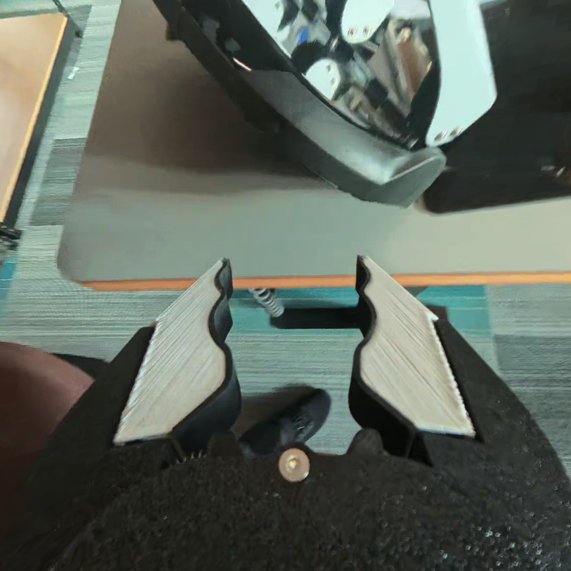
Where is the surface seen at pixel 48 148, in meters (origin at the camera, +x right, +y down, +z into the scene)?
(-1.119, -0.654, 1.373)

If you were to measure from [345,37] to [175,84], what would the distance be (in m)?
0.24

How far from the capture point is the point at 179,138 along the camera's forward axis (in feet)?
0.89

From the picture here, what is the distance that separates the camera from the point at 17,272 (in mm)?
1204

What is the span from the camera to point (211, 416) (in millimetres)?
67

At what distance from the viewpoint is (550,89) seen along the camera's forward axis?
232 millimetres

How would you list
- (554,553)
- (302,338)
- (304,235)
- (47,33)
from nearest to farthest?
1. (554,553)
2. (304,235)
3. (302,338)
4. (47,33)

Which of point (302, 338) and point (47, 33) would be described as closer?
point (302, 338)

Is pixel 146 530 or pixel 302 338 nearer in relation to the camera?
pixel 146 530

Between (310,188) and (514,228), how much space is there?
16.2 cm

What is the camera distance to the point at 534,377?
0.86m

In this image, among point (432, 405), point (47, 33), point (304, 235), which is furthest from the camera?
point (47, 33)

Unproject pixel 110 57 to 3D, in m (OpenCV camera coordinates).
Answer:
(-0.189, -0.249, 0.313)

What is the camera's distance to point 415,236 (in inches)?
8.42

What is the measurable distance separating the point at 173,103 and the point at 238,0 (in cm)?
21.4

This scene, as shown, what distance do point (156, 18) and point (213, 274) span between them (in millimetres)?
377

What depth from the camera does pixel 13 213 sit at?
1246 mm

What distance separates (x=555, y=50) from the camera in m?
0.24

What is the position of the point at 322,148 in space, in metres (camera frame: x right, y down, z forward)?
(0.019, -0.066, 0.134)

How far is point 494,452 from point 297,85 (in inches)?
5.50

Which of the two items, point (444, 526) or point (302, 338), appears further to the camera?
point (302, 338)

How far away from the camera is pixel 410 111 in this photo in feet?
0.44

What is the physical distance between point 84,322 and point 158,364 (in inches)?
50.13
